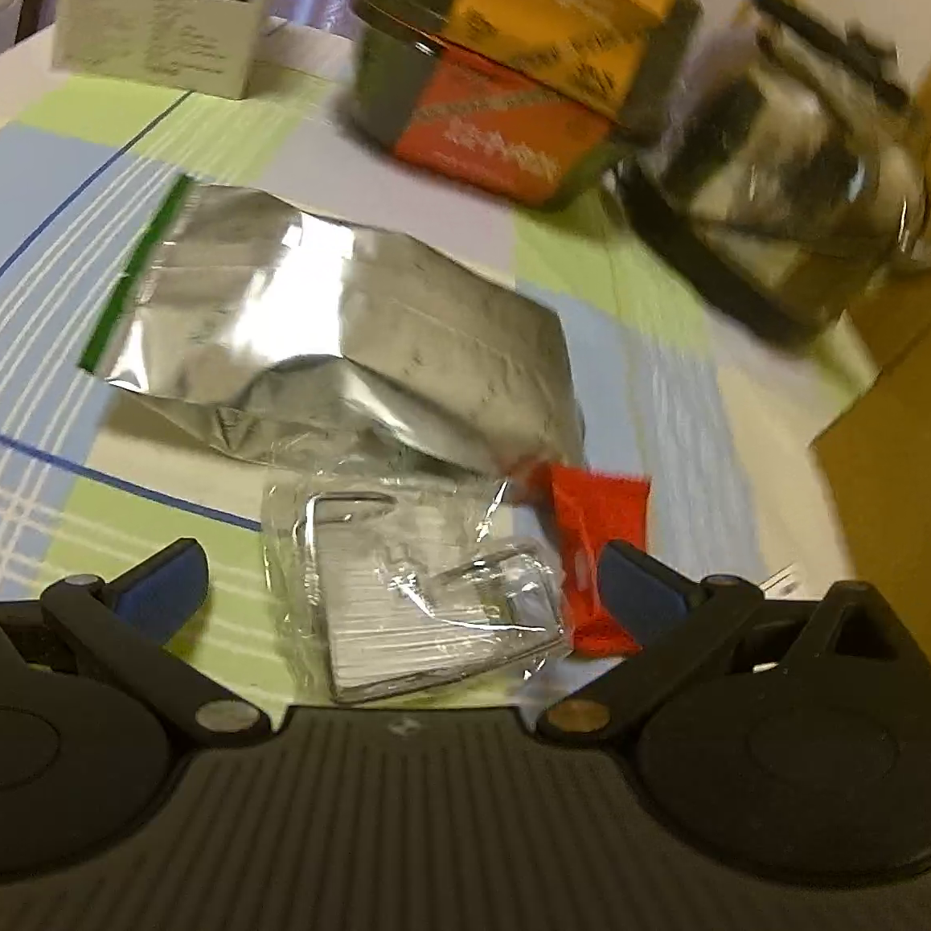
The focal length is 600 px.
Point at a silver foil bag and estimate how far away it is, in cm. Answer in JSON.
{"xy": [265, 322], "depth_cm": 16.9}
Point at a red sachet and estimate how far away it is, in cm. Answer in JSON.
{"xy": [596, 508], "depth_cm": 20.0}
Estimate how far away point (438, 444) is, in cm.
19.0
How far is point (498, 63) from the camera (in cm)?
27.0
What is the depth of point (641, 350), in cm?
31.3
